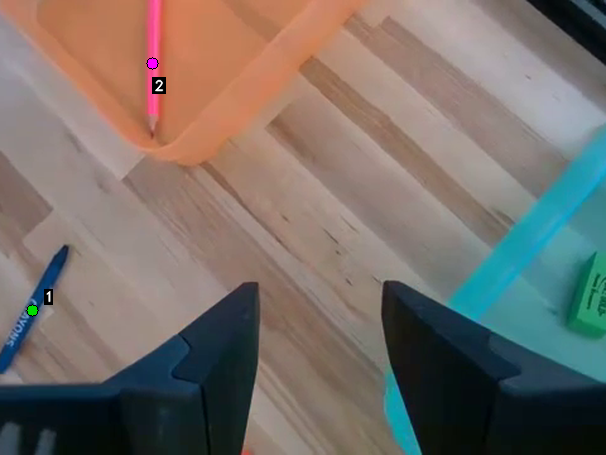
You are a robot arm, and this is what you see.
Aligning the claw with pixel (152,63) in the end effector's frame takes 4 inches to the left and 2 inches up.
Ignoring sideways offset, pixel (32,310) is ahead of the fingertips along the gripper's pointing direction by 5 inches.
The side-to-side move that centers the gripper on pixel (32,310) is 7 inches to the left.
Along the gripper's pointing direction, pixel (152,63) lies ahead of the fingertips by 8 inches.
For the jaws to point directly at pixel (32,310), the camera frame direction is down.
